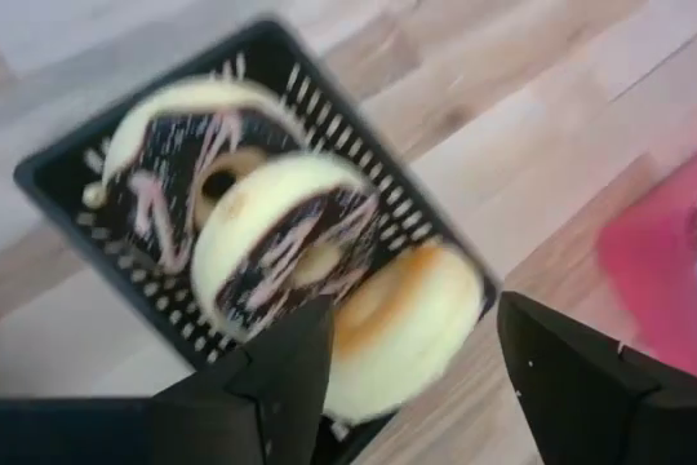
how far left-right is the black bin at pixel (x=48, y=171) relative to the hand
Use meters.
Answer:
Left 0.121 meters.
wrist cam says up or down from the tool axis for the black bin at pixel (x=48, y=171)?
Answer:
Up.
Along the direction of approach, how far does the black bin at pixel (x=48, y=171) lie ahead of the tips, in meters?
Answer:
0.039 meters.
